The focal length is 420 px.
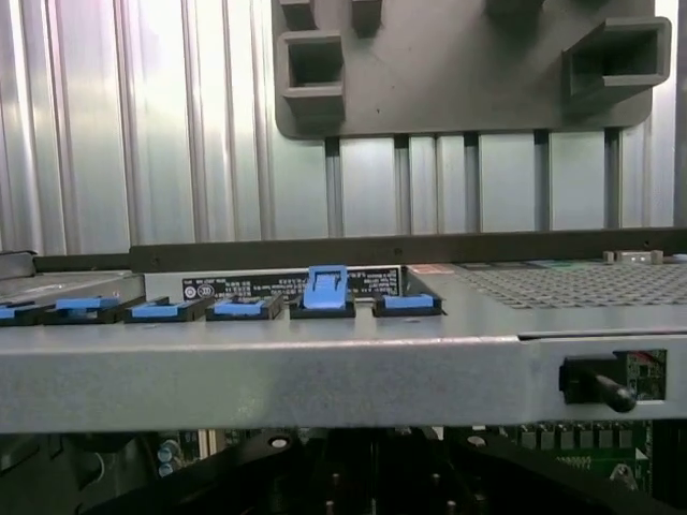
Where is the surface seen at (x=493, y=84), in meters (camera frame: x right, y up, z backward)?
(0.083, 0.098, -0.230)

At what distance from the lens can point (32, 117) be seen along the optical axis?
9.58 inches

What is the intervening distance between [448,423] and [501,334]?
0.019 meters

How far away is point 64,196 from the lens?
0.807ft

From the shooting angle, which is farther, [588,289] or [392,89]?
[392,89]

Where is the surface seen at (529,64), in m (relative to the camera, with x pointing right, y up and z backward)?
(0.102, 0.108, -0.228)

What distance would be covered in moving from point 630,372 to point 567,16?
0.223 meters

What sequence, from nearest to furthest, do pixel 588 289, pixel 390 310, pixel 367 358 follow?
pixel 367 358 → pixel 390 310 → pixel 588 289

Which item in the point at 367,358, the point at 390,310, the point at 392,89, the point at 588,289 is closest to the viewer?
the point at 367,358

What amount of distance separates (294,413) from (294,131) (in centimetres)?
18.9

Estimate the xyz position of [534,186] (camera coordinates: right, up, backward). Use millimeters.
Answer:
(109, 43, -239)

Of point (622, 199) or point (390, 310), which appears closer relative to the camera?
point (390, 310)

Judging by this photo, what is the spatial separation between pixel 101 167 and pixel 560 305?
0.815 ft

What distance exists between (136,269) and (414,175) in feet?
0.540

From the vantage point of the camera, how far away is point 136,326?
0.096 m

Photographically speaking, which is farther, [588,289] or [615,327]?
[588,289]

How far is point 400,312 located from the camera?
9.8 centimetres

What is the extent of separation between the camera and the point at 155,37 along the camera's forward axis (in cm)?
23.8

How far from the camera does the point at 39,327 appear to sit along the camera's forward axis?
98 mm

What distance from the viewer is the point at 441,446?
99 millimetres

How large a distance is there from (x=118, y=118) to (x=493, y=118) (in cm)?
21.3

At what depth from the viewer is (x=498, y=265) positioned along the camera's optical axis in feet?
0.697

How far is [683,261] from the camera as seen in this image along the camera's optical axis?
19.8 centimetres
